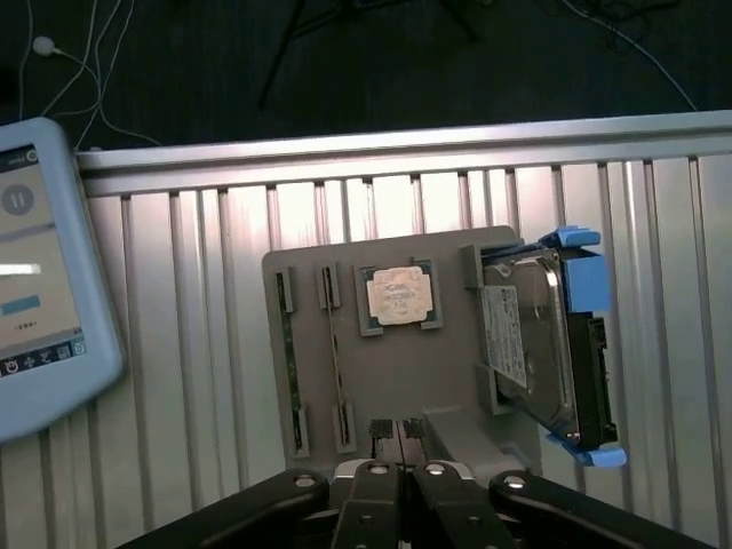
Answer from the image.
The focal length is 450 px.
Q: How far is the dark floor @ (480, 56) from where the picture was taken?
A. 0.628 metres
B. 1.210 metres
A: B
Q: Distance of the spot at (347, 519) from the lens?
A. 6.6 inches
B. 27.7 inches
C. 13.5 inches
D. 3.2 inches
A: D
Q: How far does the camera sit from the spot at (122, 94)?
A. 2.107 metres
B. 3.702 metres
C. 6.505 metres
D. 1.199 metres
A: D
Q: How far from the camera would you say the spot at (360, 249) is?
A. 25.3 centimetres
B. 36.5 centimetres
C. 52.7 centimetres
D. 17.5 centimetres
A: B
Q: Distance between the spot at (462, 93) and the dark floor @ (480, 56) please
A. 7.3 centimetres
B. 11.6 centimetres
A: B
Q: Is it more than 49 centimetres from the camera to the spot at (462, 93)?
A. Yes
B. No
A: A
